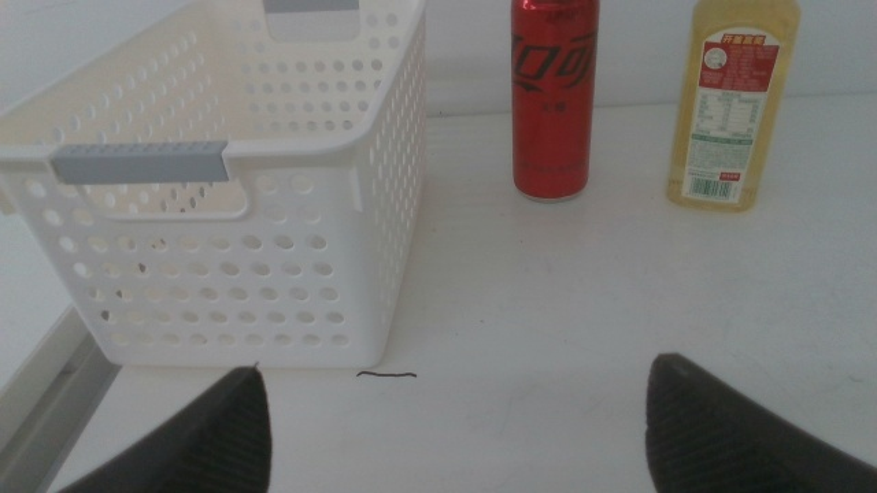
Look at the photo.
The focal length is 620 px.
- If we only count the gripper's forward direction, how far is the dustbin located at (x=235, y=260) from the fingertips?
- ~16.9 centimeters.
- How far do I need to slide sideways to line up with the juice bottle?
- Right by 17.3 centimeters.
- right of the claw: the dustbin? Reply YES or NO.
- NO.
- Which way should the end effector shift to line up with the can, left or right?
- Right.
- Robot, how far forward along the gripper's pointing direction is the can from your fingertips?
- ~31.5 centimeters.
